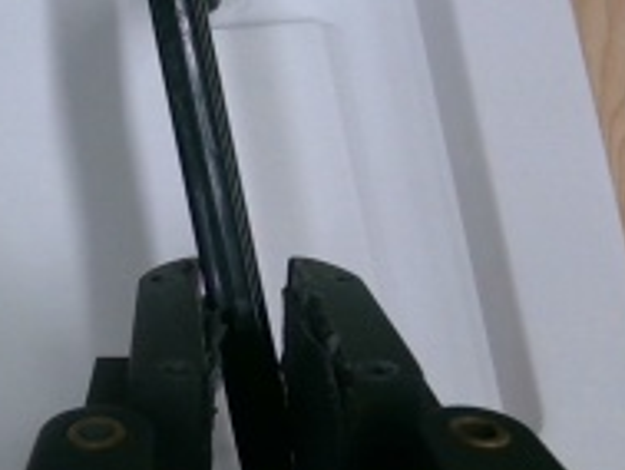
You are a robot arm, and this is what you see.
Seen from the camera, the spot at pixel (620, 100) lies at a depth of 15.0 in.
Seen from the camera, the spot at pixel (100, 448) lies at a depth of 2.6 in.
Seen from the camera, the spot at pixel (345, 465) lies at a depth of 3.1 in.
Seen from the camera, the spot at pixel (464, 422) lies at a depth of 3.0 in.
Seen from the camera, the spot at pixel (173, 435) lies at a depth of 2.9 in.
